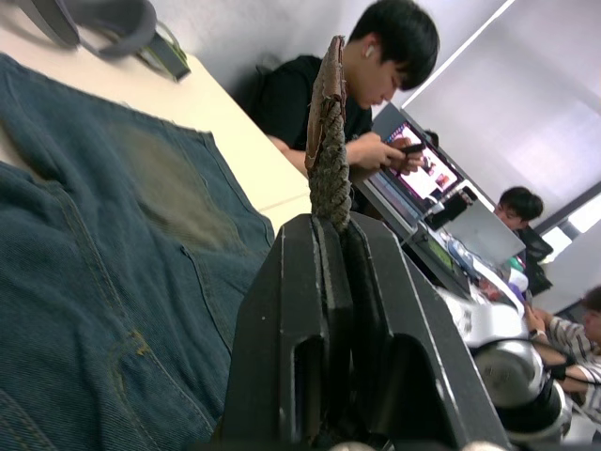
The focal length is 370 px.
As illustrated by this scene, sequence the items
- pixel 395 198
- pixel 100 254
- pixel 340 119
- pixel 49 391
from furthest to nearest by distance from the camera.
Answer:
pixel 395 198 → pixel 100 254 → pixel 49 391 → pixel 340 119

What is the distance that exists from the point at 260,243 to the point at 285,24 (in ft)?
2.133

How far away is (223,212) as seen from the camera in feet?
1.552

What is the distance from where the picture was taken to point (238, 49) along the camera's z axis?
2.804ft

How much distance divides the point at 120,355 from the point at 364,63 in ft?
2.951

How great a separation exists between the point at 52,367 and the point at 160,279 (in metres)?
0.115

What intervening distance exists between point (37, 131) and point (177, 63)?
37.2 centimetres

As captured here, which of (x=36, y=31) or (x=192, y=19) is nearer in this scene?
(x=36, y=31)

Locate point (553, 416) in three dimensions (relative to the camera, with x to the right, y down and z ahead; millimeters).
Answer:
(205, 156, 295)

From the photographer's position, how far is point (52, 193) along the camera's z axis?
11.72 inches

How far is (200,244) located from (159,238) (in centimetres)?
5.2

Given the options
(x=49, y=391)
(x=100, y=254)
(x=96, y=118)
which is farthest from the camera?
(x=96, y=118)

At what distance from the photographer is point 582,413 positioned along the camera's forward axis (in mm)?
339

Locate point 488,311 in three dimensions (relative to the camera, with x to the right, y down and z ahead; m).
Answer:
(0.147, 0.068, 0.285)

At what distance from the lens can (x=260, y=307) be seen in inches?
2.44

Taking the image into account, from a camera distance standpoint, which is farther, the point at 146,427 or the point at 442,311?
the point at 146,427

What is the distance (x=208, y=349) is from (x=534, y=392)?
0.260 metres

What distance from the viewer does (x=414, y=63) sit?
904mm

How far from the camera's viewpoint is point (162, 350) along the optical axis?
0.887 ft

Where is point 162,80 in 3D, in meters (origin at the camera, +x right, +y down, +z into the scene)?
(-0.232, -0.243, 0.620)

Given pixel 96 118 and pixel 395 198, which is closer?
pixel 96 118

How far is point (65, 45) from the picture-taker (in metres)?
0.484

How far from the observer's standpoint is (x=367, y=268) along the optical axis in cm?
6.6
